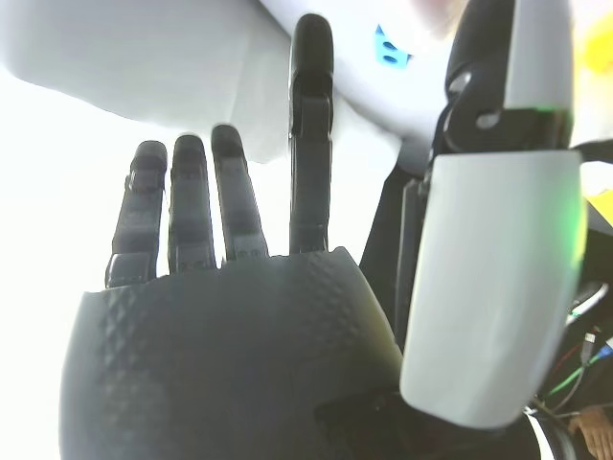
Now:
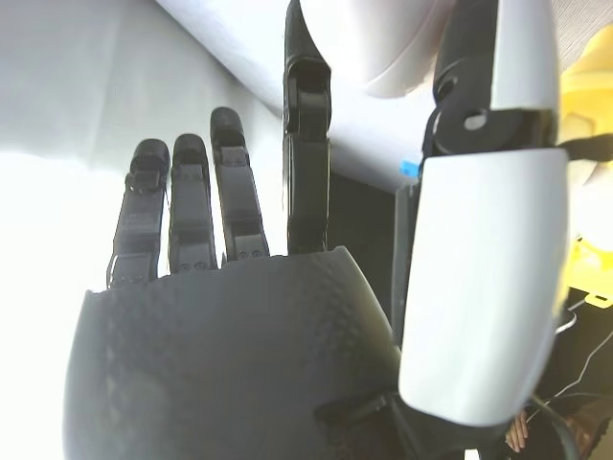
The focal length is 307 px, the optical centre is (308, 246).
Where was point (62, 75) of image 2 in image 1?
[201, 94]
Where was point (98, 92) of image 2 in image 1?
[223, 106]
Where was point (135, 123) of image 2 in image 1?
[246, 130]
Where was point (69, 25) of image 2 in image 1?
[207, 58]
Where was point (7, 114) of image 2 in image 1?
[165, 122]
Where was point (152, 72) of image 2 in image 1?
[259, 91]
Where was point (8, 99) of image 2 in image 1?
[166, 111]
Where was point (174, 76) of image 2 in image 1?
[274, 94]
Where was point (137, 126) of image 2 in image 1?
[247, 132]
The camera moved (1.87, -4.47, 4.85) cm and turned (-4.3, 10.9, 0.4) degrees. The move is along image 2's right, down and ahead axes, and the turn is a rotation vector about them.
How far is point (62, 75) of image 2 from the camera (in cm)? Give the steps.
Same point in image 1: (201, 94)
Lens distortion: too large to triangulate
Estimated depth ≈ 20.4 cm
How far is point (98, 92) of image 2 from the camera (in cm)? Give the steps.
Same point in image 1: (223, 106)
Lens distortion: too large to triangulate
Estimated depth ≈ 22.5 cm
